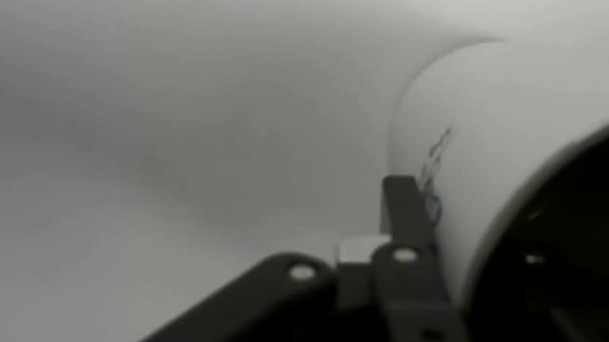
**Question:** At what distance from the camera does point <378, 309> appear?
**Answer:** It's about 113 mm away.

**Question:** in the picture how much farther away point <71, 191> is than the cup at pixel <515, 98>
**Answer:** Something like 80 mm.

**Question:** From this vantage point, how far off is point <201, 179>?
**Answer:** It's 239 mm away.

